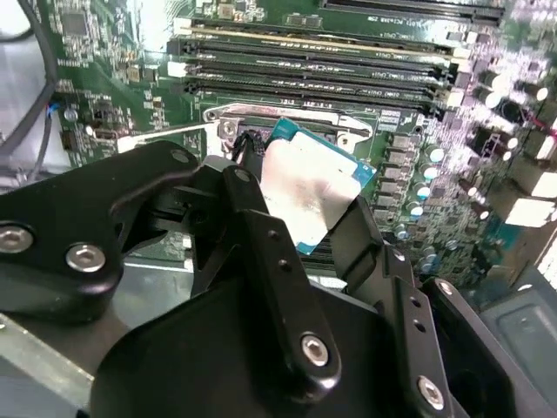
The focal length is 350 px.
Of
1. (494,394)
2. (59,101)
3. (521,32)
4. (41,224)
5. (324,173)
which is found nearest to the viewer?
(41,224)

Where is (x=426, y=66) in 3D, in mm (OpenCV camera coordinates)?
(81, -76, 187)

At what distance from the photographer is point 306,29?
18.3 cm

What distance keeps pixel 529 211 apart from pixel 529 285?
0.052 m

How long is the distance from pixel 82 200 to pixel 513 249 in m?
0.261

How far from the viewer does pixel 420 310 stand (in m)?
0.093

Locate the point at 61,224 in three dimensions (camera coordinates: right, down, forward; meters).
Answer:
(-0.042, 0.004, 0.066)

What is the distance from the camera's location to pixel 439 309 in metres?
0.111

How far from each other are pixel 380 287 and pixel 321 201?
54 millimetres

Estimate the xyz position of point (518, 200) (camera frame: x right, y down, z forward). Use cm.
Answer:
(14.1, -0.3, 20.0)

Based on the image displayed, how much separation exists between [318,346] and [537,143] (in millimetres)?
208

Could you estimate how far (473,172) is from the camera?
22.3 cm

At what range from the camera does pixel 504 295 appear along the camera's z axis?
0.781 feet

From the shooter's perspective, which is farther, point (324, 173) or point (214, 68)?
point (214, 68)

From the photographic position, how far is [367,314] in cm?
9.2

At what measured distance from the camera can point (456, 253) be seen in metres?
0.258

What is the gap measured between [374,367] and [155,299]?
199mm

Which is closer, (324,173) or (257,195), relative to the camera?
(257,195)

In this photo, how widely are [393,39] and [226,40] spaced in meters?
0.090

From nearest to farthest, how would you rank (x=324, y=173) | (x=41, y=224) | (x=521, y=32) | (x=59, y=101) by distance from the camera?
(x=41, y=224), (x=324, y=173), (x=521, y=32), (x=59, y=101)

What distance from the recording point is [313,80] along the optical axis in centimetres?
19.4

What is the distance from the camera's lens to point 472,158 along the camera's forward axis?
217mm

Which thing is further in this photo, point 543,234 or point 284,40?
point 543,234
